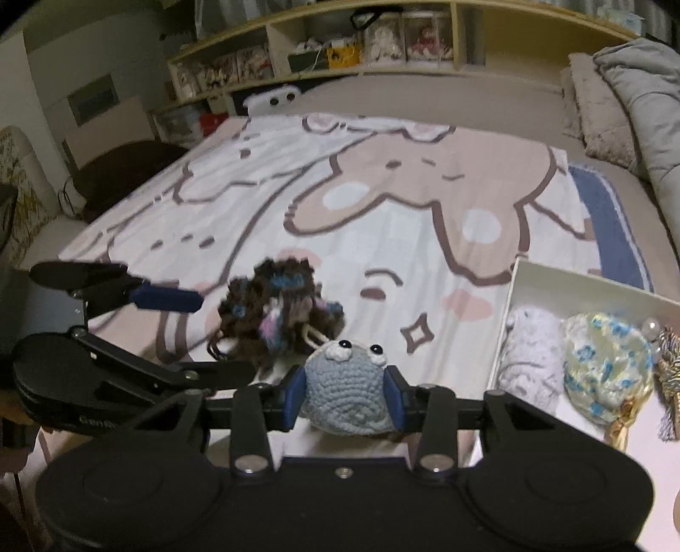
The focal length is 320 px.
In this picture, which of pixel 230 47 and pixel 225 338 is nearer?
pixel 225 338

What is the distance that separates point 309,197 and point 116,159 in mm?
1134

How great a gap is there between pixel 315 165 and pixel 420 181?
159 mm

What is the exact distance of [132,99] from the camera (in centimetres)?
124.3

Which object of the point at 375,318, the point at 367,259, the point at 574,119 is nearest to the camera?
the point at 375,318

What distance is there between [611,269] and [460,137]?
320 millimetres

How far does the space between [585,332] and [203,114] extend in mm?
1832

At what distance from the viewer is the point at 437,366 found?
213mm

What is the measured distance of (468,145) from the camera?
1.386 feet

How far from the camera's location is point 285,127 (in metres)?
0.561

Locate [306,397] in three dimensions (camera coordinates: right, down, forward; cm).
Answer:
(-1.7, 4.2, 12.1)

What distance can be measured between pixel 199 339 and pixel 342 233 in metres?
0.175

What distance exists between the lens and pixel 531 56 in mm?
764

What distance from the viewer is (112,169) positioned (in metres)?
0.904

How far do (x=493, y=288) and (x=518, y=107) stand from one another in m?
0.656

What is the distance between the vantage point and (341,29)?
0.985 meters

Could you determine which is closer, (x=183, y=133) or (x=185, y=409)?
(x=185, y=409)

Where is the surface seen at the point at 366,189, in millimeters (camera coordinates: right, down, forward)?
(23, -128, 374)

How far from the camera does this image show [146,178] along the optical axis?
0.952 meters

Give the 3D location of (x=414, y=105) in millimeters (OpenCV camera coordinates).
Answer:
(153, -433, 623)

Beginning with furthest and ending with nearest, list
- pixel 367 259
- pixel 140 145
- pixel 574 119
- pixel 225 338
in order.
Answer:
pixel 140 145
pixel 574 119
pixel 367 259
pixel 225 338

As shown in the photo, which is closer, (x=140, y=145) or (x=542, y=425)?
(x=542, y=425)

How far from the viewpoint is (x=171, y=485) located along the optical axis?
0.043 metres
